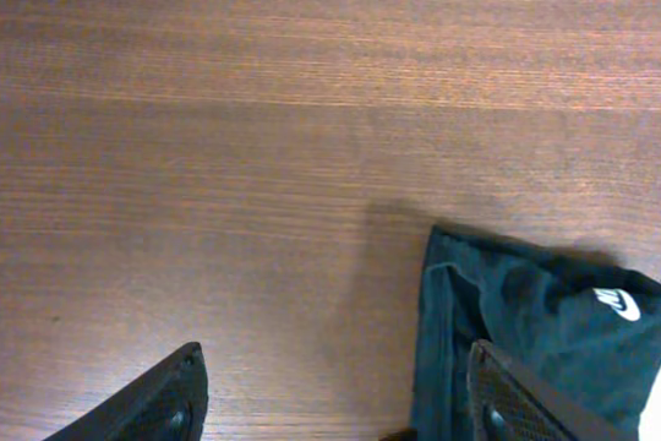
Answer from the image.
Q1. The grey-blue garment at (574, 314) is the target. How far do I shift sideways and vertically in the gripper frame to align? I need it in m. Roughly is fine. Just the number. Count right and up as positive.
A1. 0.16, -0.10

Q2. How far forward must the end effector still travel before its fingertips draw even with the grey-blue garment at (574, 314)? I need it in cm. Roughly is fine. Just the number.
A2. 14

